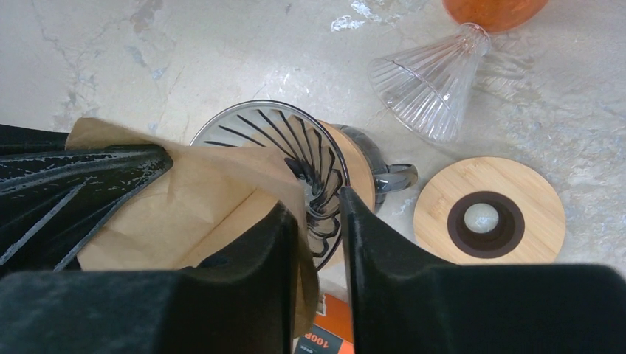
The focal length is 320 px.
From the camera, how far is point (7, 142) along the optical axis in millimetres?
103

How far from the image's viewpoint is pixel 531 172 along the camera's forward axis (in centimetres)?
25.8

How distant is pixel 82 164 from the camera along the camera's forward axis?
11.9 cm

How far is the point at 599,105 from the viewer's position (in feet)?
0.84

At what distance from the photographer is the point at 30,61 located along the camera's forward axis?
1.573 ft

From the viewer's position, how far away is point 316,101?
0.34 metres

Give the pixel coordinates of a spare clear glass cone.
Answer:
[428,82]

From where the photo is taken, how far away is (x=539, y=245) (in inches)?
10.29

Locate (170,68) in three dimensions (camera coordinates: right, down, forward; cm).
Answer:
(-18.4, -14.1, 39.4)

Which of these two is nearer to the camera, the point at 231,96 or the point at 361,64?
the point at 361,64

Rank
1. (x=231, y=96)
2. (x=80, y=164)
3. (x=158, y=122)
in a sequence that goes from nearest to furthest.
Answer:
(x=80, y=164)
(x=231, y=96)
(x=158, y=122)

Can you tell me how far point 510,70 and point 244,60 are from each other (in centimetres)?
26.6

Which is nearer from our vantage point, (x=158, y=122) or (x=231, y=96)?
(x=231, y=96)

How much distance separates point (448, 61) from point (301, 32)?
0.495 feet

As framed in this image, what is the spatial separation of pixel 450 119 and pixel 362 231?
0.23m

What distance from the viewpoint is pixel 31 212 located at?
4.48 inches

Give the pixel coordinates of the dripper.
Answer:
(295,141)

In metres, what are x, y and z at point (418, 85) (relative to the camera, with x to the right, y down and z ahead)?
(0.092, -0.090, 0.298)

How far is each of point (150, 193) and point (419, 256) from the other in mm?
118
